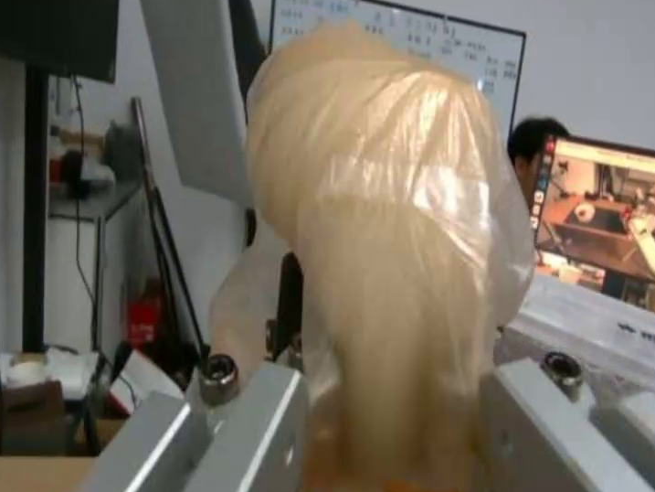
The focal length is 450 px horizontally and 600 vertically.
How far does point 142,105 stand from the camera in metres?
2.647

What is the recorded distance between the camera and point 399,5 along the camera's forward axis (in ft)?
8.757

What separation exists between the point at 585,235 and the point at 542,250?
0.103 meters

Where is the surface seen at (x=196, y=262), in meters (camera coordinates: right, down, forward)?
(-0.854, 0.080, 2.890)

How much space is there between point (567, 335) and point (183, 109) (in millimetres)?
1657

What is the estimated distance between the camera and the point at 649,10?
2995 millimetres

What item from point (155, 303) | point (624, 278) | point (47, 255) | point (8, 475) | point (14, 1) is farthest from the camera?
point (155, 303)

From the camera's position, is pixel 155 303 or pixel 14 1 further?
pixel 155 303

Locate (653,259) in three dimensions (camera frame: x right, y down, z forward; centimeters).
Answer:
(77.5, 2.3, 106.1)

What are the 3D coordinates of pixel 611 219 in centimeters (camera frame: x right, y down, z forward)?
(71.2, -5.0, 111.9)

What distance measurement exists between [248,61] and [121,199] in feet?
2.847

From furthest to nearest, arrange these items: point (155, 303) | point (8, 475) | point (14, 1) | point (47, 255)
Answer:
1. point (155, 303)
2. point (47, 255)
3. point (14, 1)
4. point (8, 475)

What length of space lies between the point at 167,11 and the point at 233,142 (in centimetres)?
42.4

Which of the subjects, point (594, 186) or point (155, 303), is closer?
point (594, 186)

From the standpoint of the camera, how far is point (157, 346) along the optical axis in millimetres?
2610

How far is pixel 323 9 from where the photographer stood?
2.544 m

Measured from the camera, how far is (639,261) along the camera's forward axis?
107.4 cm

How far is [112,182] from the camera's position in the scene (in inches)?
82.75

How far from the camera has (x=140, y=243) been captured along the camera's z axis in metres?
2.674

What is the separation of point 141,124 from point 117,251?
771 mm

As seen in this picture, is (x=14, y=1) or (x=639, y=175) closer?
(x=14, y=1)

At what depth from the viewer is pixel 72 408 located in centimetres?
109.4

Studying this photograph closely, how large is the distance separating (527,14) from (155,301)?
2.708m
